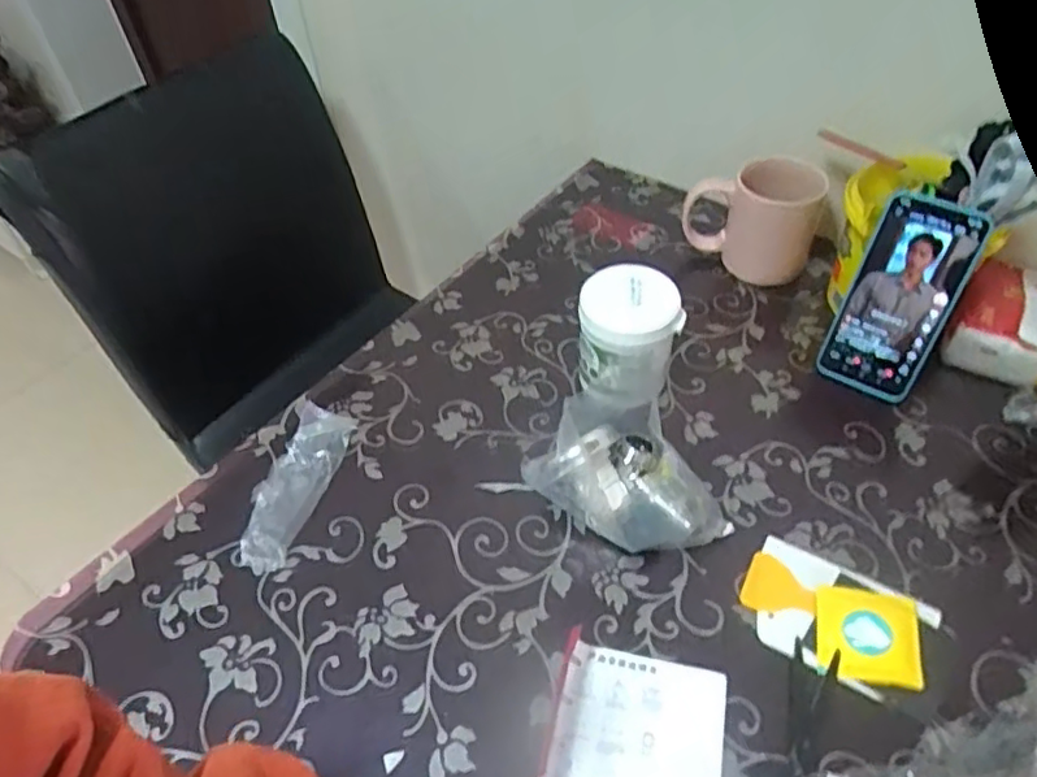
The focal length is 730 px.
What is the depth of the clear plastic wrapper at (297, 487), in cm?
61.2
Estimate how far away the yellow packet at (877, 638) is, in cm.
50.7
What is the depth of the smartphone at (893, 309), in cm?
63.3
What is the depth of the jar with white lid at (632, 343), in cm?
64.1
